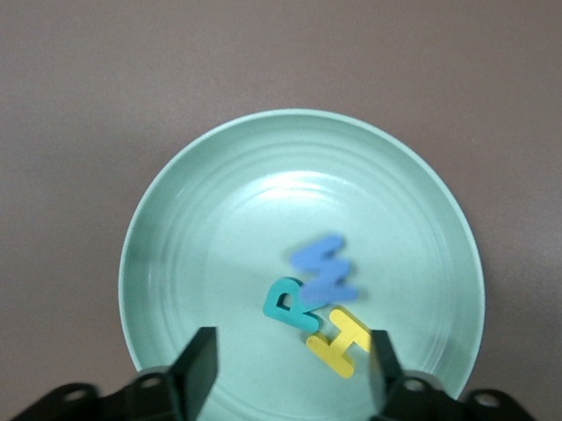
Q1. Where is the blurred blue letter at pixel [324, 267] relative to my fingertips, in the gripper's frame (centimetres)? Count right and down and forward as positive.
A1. 1.4, -2.7, 5.4

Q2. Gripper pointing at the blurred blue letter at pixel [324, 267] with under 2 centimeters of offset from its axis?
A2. no

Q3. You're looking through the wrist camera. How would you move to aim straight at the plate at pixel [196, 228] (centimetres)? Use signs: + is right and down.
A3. -6.3, -4.7

